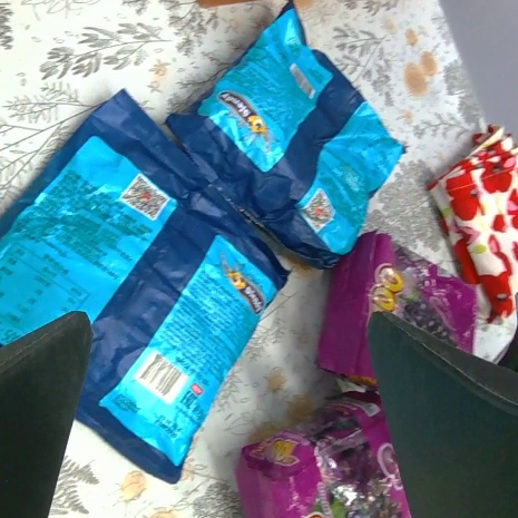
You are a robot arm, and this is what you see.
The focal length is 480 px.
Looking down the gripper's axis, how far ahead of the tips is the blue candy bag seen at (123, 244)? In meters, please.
Looks like 0.127 meters.

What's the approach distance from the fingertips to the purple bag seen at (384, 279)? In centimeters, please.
The purple bag seen at (384, 279) is 16.5 centimeters ahead.

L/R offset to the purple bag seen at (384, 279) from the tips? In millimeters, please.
Roughly 126 millimeters to the right.

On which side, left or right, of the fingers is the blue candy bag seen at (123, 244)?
It's left for the blue candy bag seen at (123, 244).

